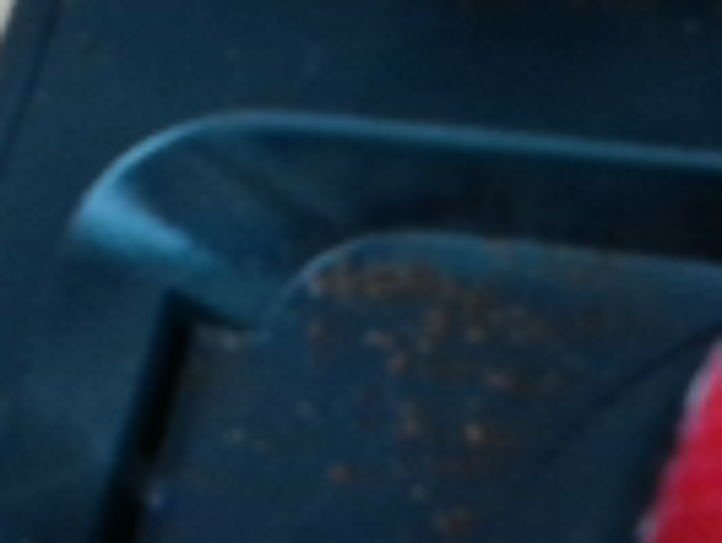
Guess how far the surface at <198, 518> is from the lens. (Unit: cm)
approx. 9.1 cm
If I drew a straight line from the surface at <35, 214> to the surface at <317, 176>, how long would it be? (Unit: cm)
approx. 1.5 cm
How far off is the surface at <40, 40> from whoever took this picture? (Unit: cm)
approx. 9.6 cm
